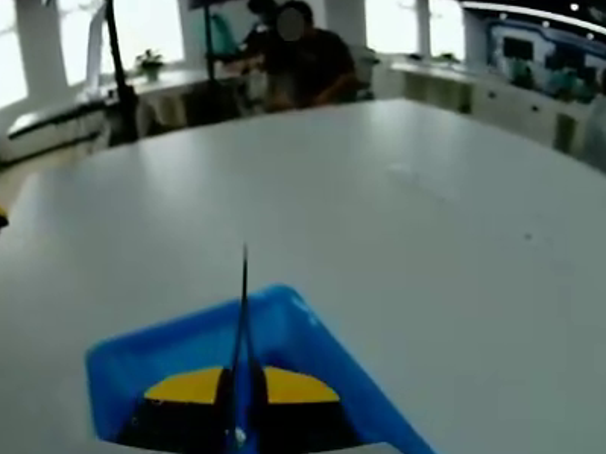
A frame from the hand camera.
1. What's the distance to the point at [2, 289] from the camera position? In mm, please.
226 mm
2. What's the camera depth reading for the point at [290, 228]? In mm, please.
347 mm
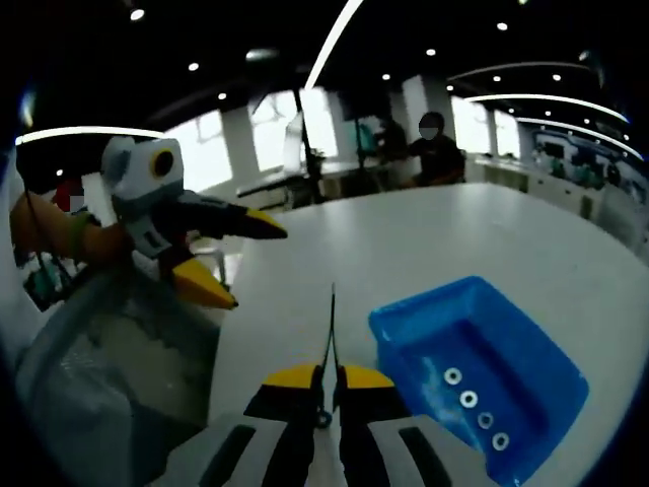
3. What's the distance to the point at [233, 144] from the camera position? In mm, please.
3397 mm
4. What's the camera depth reading for the point at [313, 114]? In mm, please.
3408 mm
